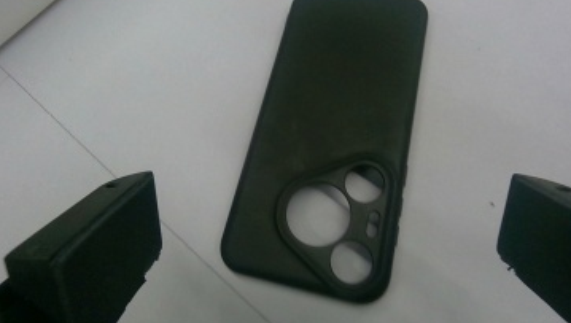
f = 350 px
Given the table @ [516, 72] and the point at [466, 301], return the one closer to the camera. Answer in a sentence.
The point at [466, 301] is nearer the lens.
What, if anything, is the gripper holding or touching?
Nothing
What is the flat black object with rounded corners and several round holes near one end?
It is a phone case with camera cutouts.
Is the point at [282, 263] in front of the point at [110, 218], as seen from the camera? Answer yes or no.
No.
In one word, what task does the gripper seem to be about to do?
Grasping
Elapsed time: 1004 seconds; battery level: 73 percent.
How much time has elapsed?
The elapsed time is 1004 seconds.
